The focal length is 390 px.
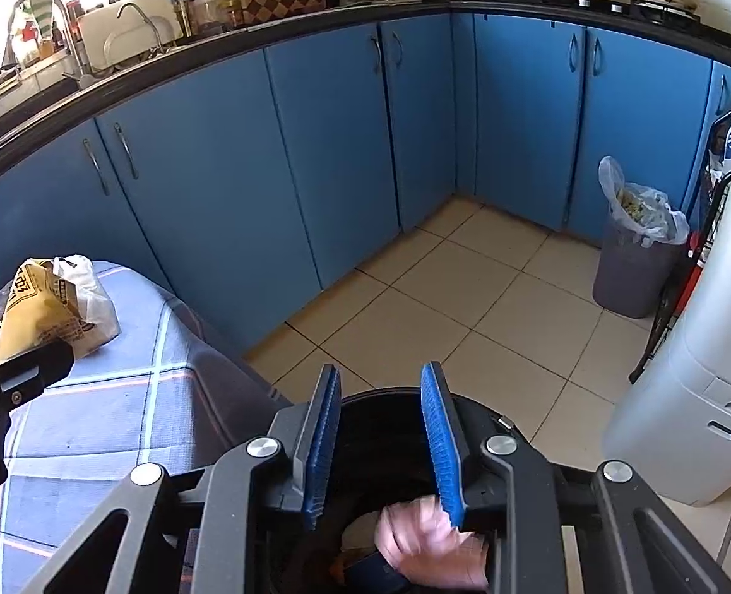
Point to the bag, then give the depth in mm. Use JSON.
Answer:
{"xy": [45, 308], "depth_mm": 121}

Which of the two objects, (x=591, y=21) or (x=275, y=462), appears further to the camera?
(x=591, y=21)

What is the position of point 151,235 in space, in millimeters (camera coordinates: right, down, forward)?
(-426, -117, 680)

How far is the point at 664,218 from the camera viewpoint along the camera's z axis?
2.504ft

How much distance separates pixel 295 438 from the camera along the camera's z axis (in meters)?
0.084

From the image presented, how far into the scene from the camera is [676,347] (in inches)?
19.20

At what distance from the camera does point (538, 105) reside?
0.999 m

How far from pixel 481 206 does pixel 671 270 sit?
30.96 inches

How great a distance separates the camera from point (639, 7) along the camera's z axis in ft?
2.412

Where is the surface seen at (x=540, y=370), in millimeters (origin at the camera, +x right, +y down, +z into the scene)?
(437, 189, 897)

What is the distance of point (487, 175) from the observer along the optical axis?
4.325 ft

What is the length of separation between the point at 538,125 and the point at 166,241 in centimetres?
108.7

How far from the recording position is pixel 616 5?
71.7cm

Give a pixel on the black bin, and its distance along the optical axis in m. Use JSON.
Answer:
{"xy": [380, 434], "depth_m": 0.346}

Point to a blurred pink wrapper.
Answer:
[430, 541]

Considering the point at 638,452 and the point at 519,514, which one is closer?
the point at 519,514

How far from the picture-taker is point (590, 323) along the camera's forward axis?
97.2 cm

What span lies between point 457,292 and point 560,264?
0.373m

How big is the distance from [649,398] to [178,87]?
104.1 cm
